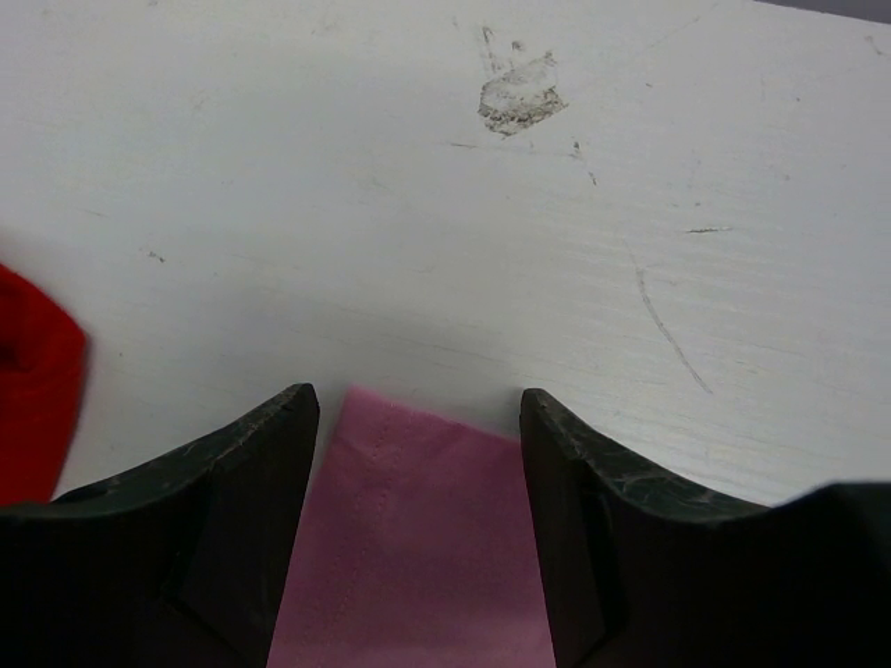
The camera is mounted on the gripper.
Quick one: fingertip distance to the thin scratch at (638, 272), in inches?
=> I'd put it at 2.9 in.
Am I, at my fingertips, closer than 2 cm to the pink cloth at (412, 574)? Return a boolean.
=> False
